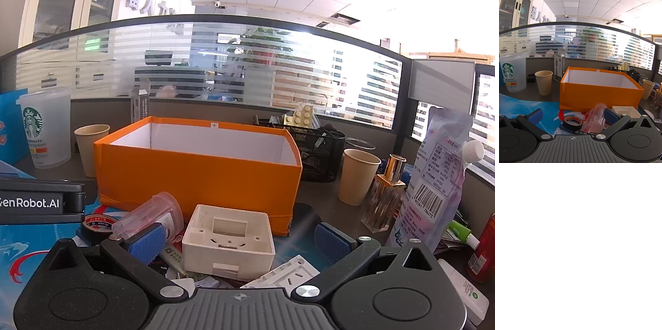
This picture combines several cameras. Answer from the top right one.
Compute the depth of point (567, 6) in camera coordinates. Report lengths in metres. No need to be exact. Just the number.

2.81

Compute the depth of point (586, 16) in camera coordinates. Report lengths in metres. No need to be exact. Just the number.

3.97

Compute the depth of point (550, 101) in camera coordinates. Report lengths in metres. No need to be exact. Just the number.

0.34

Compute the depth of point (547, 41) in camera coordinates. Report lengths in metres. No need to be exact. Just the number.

0.49

